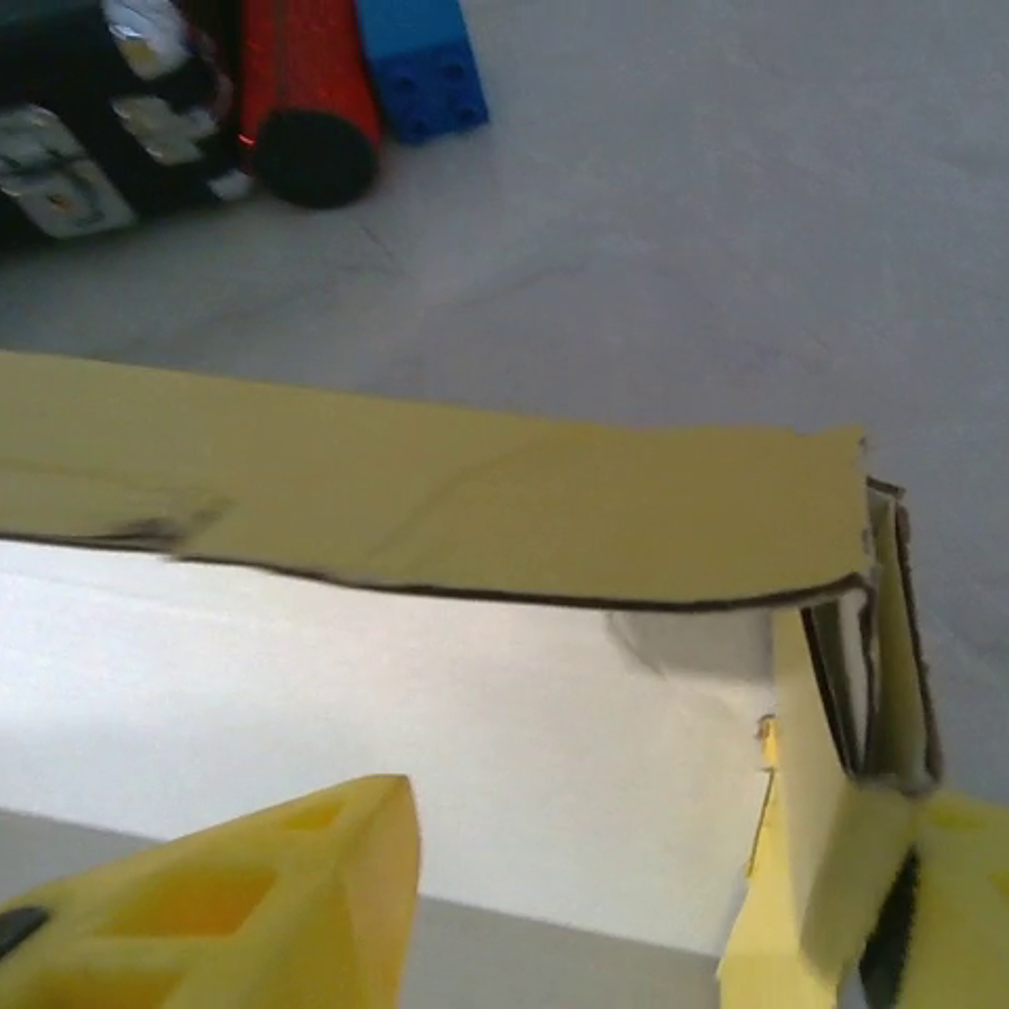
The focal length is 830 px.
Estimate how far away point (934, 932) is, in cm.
6.8
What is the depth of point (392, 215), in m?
0.261
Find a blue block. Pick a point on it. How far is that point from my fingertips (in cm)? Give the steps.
Where the fingertips would meet: at (629, 818), depth ≈ 9.3 cm
Blue block: at (419, 51), depth ≈ 24.7 cm
Forward = object depth − fingertip depth = 24.7 − 9.3 = 15.4 cm
Right of the fingertips ≈ -6.1 cm
Down from the fingertips ≈ -17.2 cm
Total distance = √(forward² + right² + down²) = √(15.4² + (-6.1)² + (-17.2)²) = 23.9 cm
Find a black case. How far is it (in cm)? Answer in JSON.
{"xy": [72, 146], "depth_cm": 22.7}
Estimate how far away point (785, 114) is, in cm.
26.7
